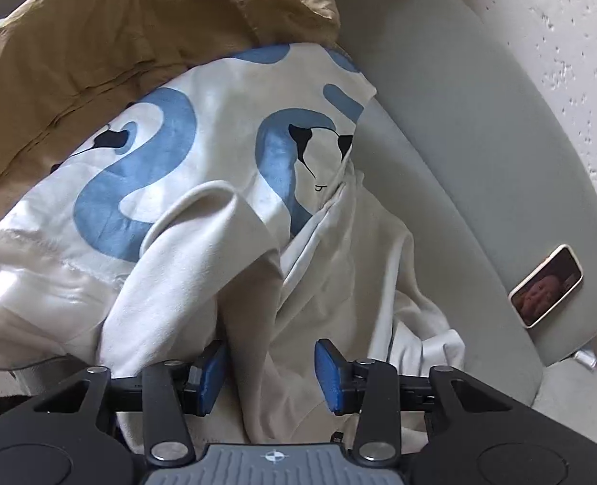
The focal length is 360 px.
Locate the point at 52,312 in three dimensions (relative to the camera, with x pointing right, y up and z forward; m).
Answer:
(-0.097, -0.027, 0.113)

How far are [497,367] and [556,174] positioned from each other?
14.60 inches

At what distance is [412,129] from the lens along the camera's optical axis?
2.036 feet

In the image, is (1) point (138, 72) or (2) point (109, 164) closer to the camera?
(2) point (109, 164)

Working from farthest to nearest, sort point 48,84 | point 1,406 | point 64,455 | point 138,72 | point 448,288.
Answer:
point 448,288 > point 138,72 > point 48,84 > point 1,406 > point 64,455

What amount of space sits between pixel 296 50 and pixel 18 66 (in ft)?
0.75

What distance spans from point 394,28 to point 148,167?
642 millimetres

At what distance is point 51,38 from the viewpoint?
0.16m

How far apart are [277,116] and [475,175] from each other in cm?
46.9

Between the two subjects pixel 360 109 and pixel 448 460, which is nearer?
pixel 448 460

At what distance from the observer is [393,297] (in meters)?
0.34

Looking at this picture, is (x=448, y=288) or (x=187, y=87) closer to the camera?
(x=187, y=87)

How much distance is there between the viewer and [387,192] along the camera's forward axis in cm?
43.3

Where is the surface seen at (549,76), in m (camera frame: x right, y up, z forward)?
(0.535, 0.354, 0.540)

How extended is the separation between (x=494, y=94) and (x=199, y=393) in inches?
26.98

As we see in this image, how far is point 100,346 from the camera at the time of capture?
0.387ft

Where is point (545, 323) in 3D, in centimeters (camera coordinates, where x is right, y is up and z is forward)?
(49.0, -15.1, 55.7)

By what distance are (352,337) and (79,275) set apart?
217mm

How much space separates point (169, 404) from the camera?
7.2 cm

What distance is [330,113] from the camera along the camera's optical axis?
0.31 metres

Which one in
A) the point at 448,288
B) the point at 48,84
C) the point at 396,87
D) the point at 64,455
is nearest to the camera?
the point at 64,455

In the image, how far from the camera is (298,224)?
0.25 metres

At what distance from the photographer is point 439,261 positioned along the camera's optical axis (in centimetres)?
44.3
